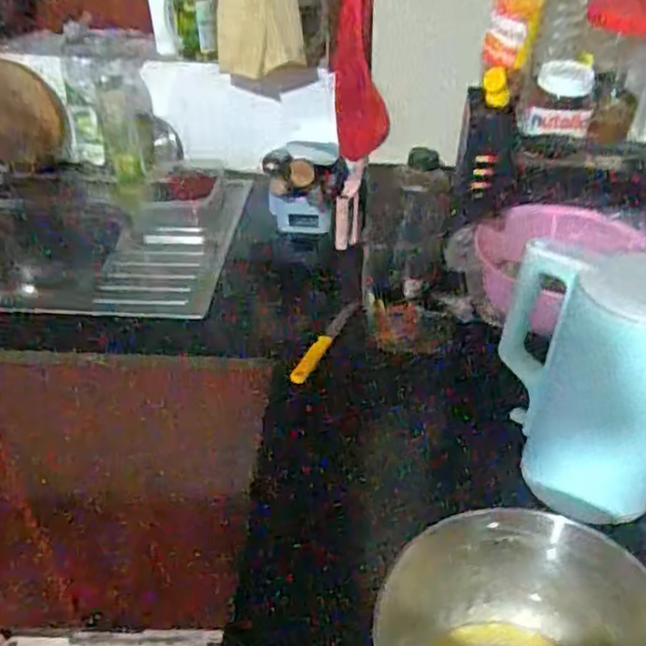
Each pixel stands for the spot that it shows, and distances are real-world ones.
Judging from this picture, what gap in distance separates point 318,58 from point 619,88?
0.60 meters

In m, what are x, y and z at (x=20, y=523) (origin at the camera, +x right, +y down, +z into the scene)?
(-0.449, 0.303, 1.070)

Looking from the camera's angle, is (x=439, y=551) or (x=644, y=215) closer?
(x=439, y=551)

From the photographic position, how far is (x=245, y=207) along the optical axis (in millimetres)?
1244

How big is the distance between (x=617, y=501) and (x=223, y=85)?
42.73 inches

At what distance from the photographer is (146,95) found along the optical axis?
1413 mm

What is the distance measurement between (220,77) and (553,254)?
0.91m

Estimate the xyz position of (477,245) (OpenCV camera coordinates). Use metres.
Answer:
(0.206, -0.102, 0.924)

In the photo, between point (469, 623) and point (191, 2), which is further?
point (191, 2)

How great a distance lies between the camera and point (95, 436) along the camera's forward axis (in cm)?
107.2

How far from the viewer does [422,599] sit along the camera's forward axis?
611mm

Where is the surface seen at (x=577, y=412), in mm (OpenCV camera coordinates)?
(274, 96, 720)

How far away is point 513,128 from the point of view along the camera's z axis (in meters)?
0.79

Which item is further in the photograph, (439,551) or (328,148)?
(328,148)

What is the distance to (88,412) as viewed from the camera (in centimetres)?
105.5

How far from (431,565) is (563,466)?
0.726 feet

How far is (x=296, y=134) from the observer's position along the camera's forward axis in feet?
4.83

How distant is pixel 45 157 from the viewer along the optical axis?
1510 mm

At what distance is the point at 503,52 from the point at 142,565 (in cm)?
93.8

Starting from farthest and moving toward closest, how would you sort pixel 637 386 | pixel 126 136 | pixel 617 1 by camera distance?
1. pixel 126 136
2. pixel 617 1
3. pixel 637 386

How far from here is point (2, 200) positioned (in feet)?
4.64

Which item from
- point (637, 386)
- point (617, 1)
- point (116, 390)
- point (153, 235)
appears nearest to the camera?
point (637, 386)

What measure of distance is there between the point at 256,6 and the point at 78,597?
3.241 feet
